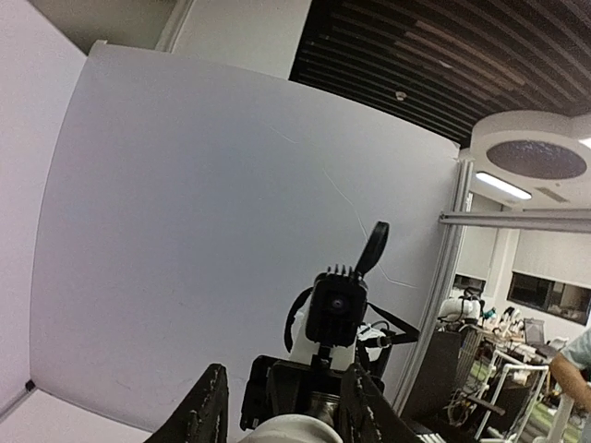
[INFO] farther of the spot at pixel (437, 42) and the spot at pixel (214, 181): the spot at pixel (437, 42)
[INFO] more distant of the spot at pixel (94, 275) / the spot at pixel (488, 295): the spot at pixel (488, 295)
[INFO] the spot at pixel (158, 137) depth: 0.670 m
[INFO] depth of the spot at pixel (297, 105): 0.711 m
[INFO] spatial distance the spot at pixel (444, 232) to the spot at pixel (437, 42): 1.637 m
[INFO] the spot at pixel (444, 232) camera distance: 0.770 m
